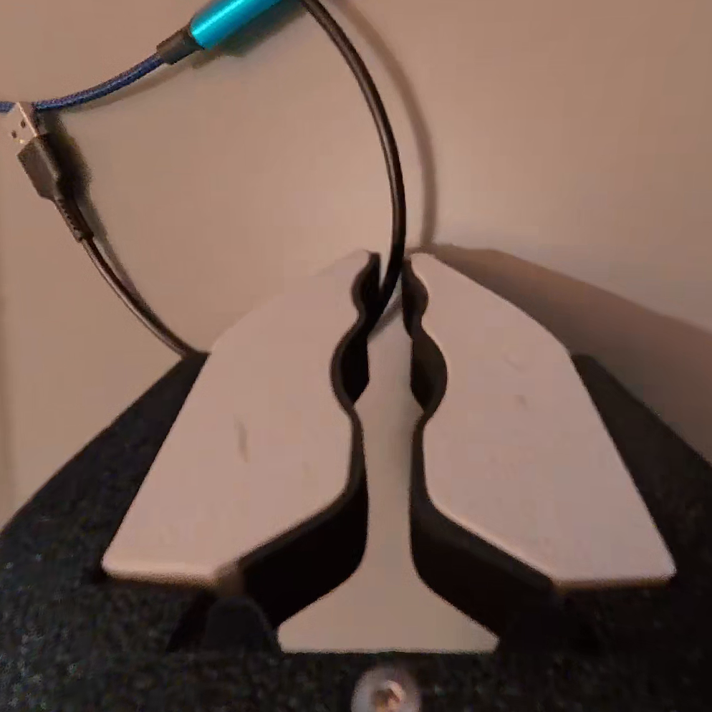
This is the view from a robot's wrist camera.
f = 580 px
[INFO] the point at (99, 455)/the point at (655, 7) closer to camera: point at (99, 455)
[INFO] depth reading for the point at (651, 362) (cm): 13.3
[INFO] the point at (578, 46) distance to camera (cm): 12.3
